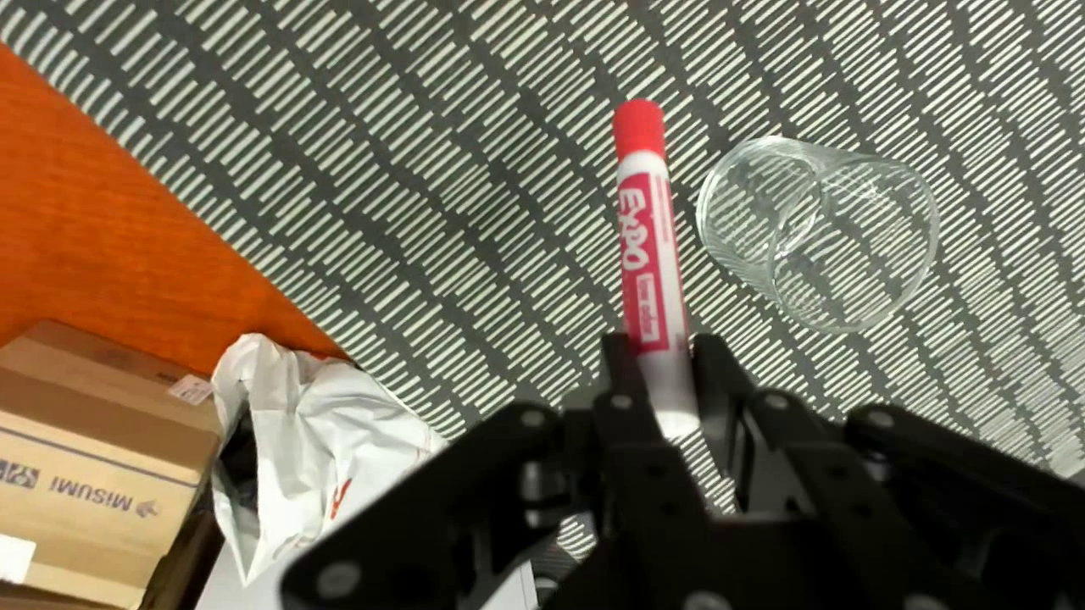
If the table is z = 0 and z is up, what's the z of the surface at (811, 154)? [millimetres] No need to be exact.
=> Approximately 19 millimeters.
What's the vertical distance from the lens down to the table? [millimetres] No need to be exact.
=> Approximately 322 millimeters.
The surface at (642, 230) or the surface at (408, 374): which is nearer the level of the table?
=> The surface at (408, 374).
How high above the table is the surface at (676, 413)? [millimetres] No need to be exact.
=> Approximately 194 millimeters.
